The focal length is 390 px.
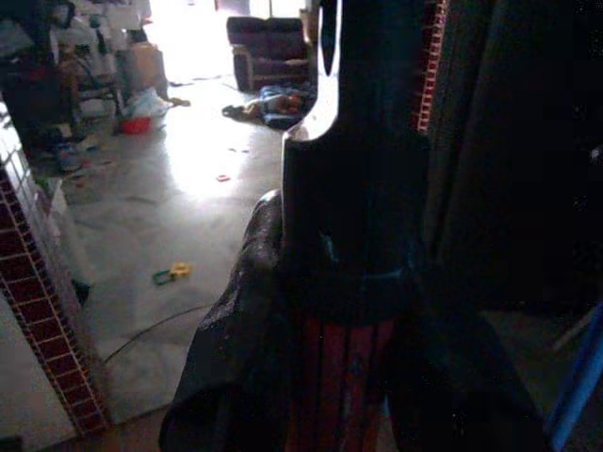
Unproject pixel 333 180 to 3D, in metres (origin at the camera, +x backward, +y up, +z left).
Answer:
(-0.059, 0.007, -0.004)

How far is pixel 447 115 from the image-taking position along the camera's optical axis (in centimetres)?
93.5

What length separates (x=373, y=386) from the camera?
0.07m

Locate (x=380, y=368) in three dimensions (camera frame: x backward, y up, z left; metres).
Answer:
(-0.070, -0.026, -0.014)

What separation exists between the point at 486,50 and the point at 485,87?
80mm

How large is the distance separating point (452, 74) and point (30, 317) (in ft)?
3.29

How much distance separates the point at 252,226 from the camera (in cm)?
8.7

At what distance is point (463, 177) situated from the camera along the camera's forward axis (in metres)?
1.01

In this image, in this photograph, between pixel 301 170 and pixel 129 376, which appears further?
pixel 129 376

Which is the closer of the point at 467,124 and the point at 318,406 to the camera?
the point at 318,406

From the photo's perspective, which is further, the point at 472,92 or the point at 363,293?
the point at 472,92

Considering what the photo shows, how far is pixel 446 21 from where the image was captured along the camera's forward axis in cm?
82.6

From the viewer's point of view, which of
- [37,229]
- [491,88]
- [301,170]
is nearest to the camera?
[301,170]

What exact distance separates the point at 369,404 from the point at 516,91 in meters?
1.02

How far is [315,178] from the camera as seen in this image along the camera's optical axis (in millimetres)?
60

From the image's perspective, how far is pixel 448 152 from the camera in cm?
98.2

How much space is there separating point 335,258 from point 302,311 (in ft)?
0.04

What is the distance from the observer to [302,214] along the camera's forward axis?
63 millimetres

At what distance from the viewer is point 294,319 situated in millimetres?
69

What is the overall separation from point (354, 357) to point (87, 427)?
1.04 metres

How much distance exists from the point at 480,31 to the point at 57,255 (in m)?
1.02

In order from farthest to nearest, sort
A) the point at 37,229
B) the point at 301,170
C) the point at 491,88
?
1. the point at 491,88
2. the point at 37,229
3. the point at 301,170

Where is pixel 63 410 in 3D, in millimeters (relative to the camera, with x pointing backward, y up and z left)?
(-823, -398, 517)
